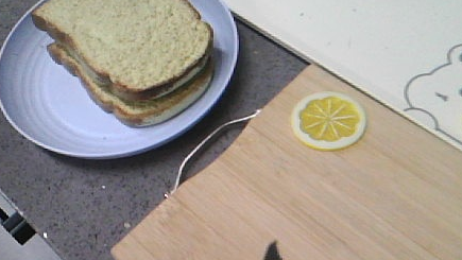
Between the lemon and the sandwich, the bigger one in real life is the sandwich.
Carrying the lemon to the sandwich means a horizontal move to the left in the frame.
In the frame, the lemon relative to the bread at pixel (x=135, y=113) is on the right.
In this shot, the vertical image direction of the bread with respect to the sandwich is down.
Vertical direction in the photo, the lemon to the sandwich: up.
